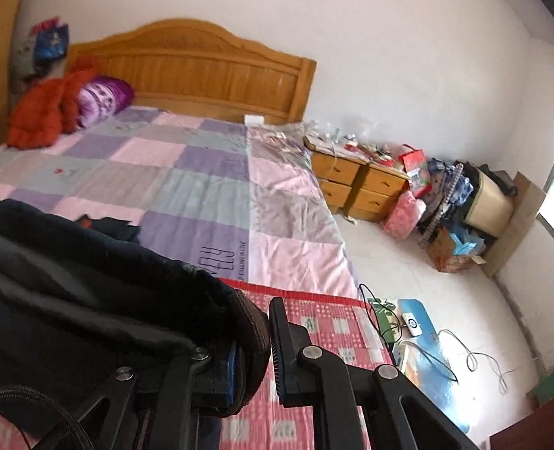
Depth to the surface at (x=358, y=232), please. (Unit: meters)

1.94 m

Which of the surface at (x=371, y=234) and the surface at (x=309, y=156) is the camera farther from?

The surface at (x=371, y=234)

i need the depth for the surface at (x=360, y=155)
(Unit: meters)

1.77 m

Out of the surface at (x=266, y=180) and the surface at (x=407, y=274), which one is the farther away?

The surface at (x=407, y=274)

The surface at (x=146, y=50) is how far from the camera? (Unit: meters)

1.30 m

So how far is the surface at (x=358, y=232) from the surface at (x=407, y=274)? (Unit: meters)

0.52 m

